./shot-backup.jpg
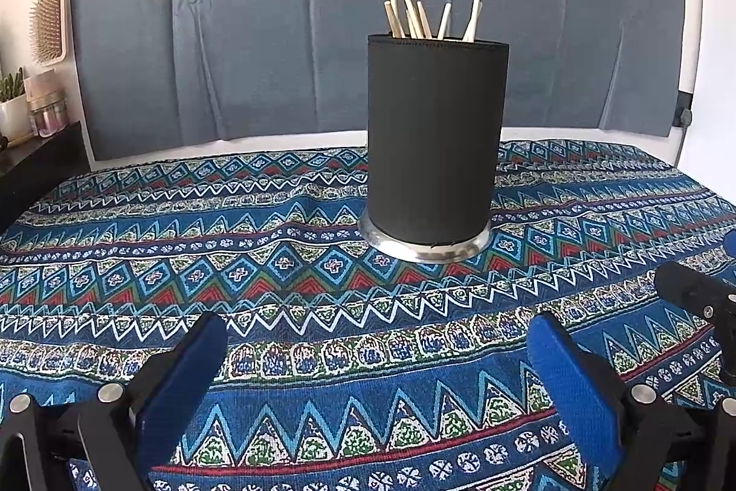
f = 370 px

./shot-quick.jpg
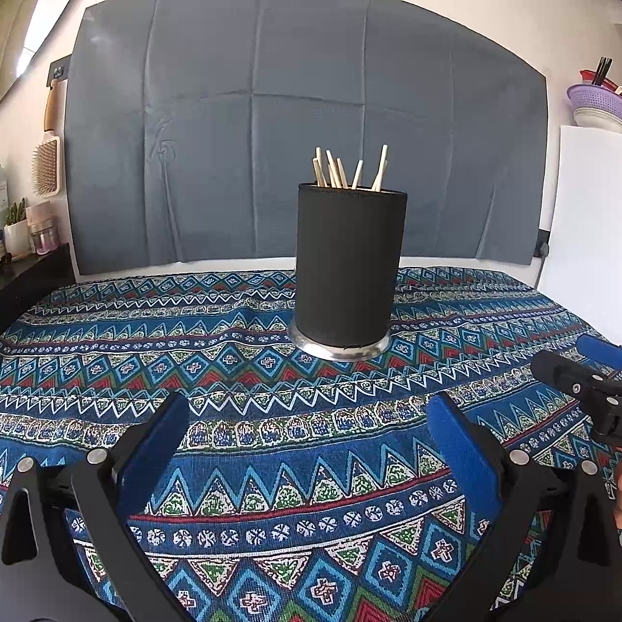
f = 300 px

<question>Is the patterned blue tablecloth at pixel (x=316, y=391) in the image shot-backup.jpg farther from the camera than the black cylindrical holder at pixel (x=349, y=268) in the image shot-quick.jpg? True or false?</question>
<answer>False.</answer>
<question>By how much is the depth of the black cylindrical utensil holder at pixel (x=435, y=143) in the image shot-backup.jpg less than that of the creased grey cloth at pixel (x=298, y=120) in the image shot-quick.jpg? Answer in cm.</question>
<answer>19.3</answer>
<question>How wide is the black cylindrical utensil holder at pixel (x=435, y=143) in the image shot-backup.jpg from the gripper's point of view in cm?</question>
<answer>9.8</answer>
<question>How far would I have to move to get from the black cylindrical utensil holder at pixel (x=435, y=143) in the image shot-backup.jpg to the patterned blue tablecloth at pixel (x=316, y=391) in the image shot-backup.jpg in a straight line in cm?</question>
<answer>17.2</answer>
